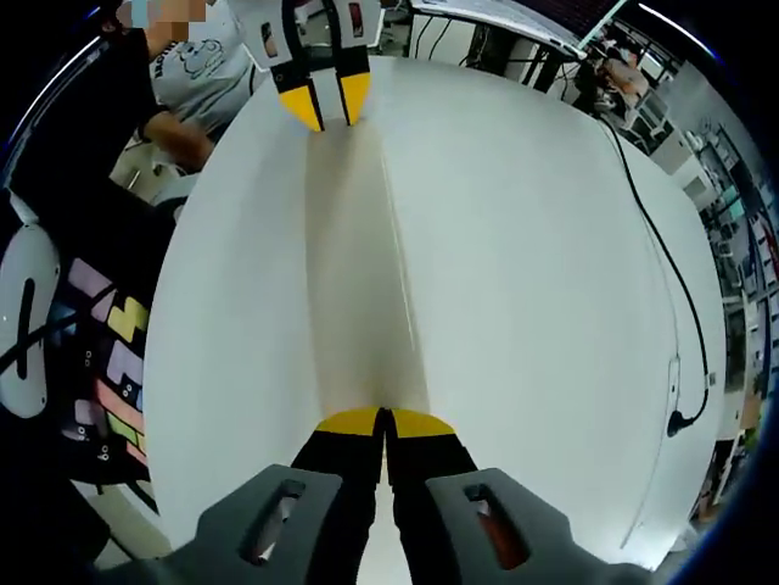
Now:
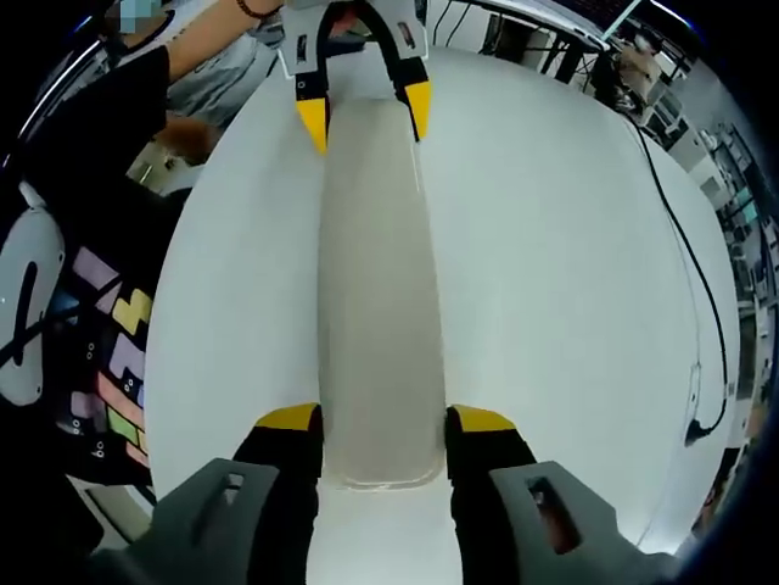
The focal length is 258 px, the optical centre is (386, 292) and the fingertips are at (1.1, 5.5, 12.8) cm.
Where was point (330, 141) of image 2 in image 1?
[317, 152]
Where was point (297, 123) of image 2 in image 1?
[287, 132]
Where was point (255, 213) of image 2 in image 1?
[248, 220]
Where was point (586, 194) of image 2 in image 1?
[557, 198]
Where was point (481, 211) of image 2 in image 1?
[451, 214]
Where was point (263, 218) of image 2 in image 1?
[256, 225]
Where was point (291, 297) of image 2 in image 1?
[282, 300]
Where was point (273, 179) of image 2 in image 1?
[265, 187]
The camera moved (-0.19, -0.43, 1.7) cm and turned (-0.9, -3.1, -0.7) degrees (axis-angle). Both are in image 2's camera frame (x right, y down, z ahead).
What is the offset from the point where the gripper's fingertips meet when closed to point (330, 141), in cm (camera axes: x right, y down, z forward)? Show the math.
In image 1: (317, 152)
Lens distortion: too large to triangulate
Estimated depth: about 13.8 cm
Right of the camera: about -3.5 cm
Down from the camera: about -9.3 cm
From the fingertips = (right, down, depth) - fingertips = (-3.5, -9.3, 13.8) - (1.1, 5.5, 12.8) = (-4.6, -14.8, 1.0) cm
If I closed now, would that point be between the fingertips? no
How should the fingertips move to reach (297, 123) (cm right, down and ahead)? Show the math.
In image 1: (287, 132)
Lens distortion: too large to triangulate
Estimated depth: about 19.1 cm
Right of the camera: about -8.2 cm
Down from the camera: about -15.6 cm
From the fingertips = (right, down, depth) - fingertips = (-8.2, -15.6, 19.1) - (1.1, 5.5, 12.8) = (-9.3, -21.1, 6.3) cm
If I closed now, would that point be between the fingertips? no
